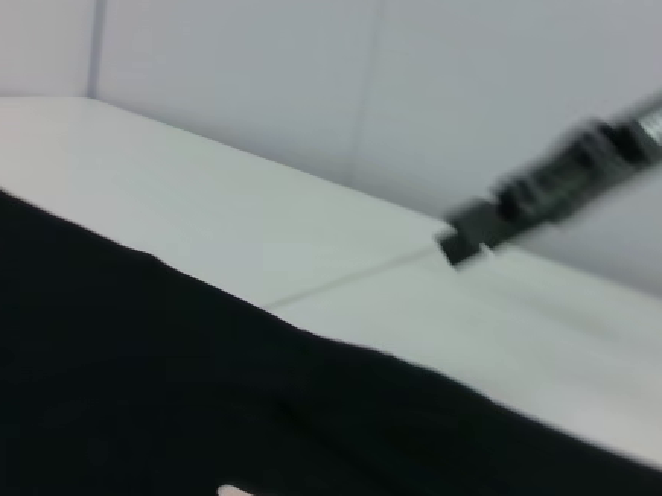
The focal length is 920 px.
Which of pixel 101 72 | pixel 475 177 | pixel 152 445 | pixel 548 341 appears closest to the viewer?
pixel 152 445

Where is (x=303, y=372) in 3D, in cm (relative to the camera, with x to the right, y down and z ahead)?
(-1.6, 7.3, 54.6)

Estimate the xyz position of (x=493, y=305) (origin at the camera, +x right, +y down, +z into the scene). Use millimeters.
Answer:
(131, 46, 756)

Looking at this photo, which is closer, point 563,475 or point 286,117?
point 563,475

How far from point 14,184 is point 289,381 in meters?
0.370

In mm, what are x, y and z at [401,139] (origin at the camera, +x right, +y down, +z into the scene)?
(74, -116, 983)

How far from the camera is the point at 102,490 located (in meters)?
0.402

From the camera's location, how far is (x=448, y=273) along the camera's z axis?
81.3 centimetres

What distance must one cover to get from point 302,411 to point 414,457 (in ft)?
0.213

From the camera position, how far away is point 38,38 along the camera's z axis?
1069 millimetres

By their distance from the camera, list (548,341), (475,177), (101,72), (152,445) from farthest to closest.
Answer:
(101,72)
(475,177)
(548,341)
(152,445)

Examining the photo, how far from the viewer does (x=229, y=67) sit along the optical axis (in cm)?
106.0

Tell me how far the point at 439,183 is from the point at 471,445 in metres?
0.502

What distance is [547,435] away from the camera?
0.525 metres

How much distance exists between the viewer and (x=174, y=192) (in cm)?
85.7

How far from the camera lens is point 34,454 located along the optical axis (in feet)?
1.366

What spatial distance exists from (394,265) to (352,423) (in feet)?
1.018

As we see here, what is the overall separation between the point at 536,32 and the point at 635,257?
23.5cm

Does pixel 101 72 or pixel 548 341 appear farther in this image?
pixel 101 72

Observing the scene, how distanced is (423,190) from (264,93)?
0.218 metres

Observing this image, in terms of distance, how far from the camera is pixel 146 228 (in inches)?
29.35

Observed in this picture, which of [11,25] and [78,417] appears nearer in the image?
[78,417]

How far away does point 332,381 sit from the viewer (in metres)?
0.542
